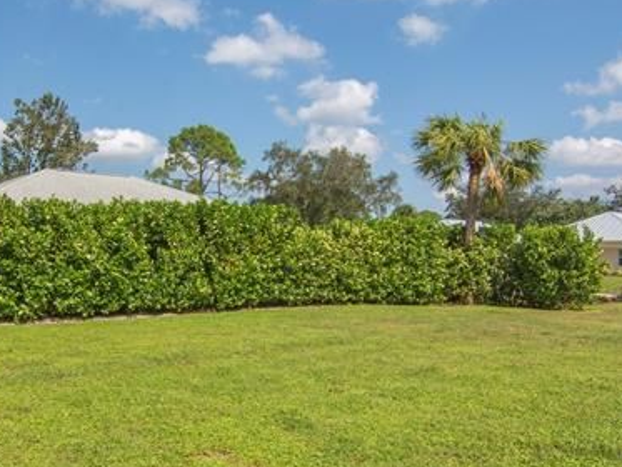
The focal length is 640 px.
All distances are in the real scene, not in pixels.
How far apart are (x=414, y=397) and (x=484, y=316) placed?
861 cm

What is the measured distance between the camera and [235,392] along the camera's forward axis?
5633 millimetres

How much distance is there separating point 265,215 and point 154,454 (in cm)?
1006

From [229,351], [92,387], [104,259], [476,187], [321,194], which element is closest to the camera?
[92,387]

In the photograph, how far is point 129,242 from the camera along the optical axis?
11453 millimetres

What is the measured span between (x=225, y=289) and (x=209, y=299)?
0.45 meters

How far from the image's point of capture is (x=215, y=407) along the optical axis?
5.05 meters

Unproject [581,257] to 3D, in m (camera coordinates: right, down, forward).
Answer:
(6.29, 0.65, 16.91)

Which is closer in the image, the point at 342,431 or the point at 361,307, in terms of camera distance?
the point at 342,431

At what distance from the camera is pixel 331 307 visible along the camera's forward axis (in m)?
14.4

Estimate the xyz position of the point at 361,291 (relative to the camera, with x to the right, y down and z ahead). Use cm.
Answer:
(108, 138, 1549)

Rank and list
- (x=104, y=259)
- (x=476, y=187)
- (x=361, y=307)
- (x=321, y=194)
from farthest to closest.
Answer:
(x=321, y=194) > (x=476, y=187) > (x=361, y=307) > (x=104, y=259)

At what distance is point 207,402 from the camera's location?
5196mm

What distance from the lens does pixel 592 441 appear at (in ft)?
15.5

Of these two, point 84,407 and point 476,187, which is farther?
point 476,187

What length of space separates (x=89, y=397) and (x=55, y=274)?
6.06m

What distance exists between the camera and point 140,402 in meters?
5.06

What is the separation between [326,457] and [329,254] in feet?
36.0

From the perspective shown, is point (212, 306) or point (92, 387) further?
point (212, 306)

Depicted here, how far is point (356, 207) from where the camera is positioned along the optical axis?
45.9 meters

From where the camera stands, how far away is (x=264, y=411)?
16.5ft

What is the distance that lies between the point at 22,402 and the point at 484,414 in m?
3.69

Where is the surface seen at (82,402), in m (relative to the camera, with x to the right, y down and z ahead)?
(-1.86, 1.39, 4.94)
